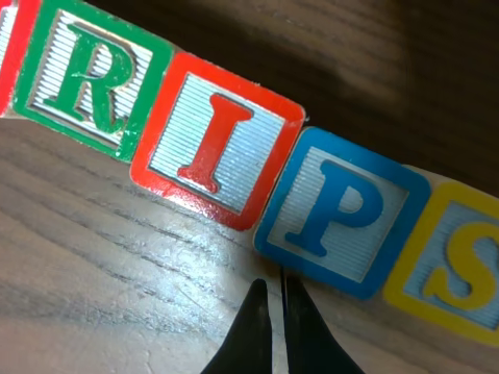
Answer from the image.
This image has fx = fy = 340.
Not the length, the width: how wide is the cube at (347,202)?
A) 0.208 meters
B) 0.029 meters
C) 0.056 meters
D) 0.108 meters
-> B) 0.029 meters
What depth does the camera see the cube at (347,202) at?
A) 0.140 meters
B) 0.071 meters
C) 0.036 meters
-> B) 0.071 meters
